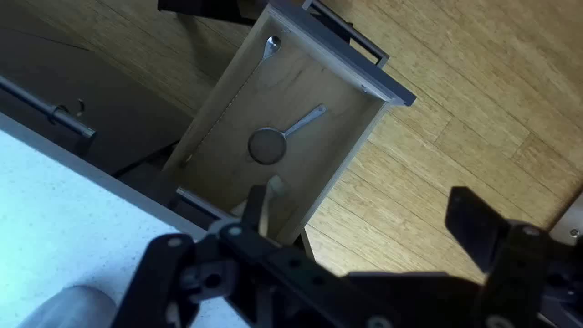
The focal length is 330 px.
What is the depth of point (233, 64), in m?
0.579
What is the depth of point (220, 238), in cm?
11.4
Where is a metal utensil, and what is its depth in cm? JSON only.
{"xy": [268, 139], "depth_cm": 68.5}
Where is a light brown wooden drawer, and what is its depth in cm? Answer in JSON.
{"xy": [316, 73], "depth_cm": 67.6}
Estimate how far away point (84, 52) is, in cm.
104.8
